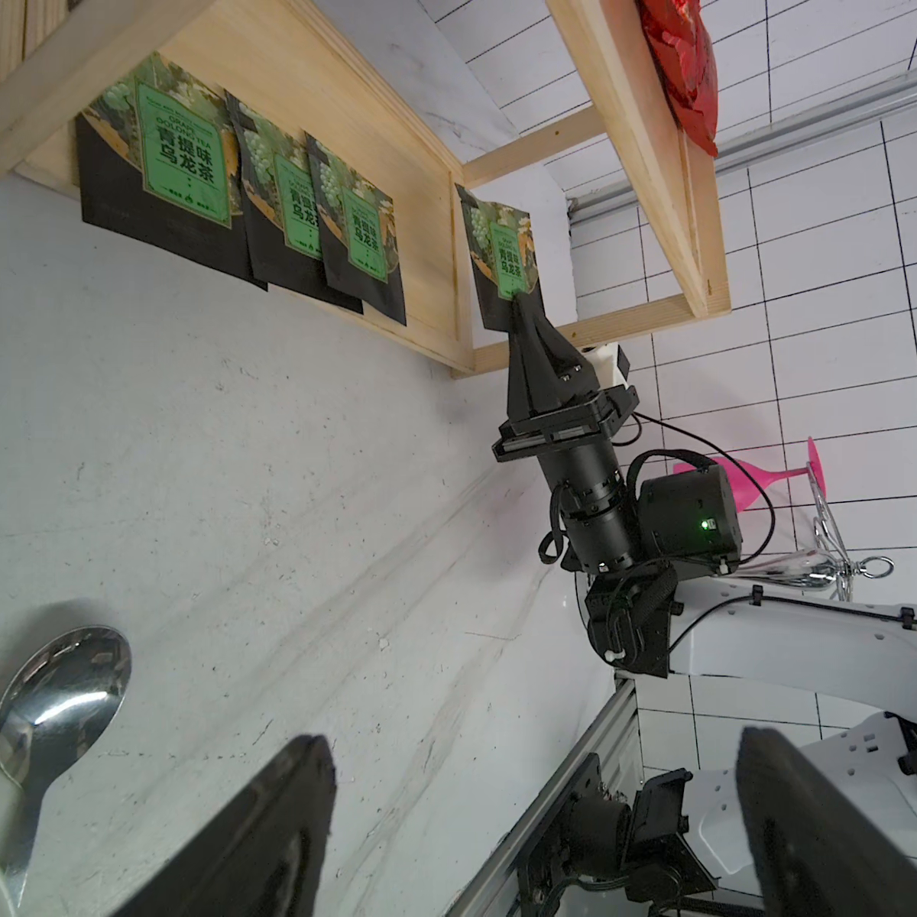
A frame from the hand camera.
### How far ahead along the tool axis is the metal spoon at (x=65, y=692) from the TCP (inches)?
2.5 inches

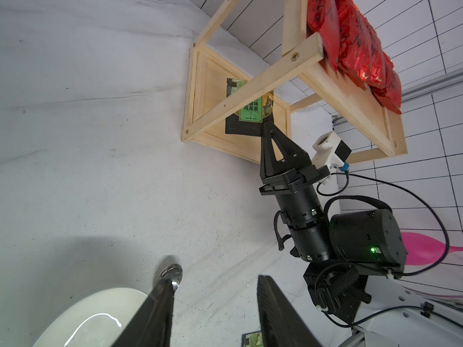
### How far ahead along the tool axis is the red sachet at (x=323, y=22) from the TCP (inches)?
5.6 inches

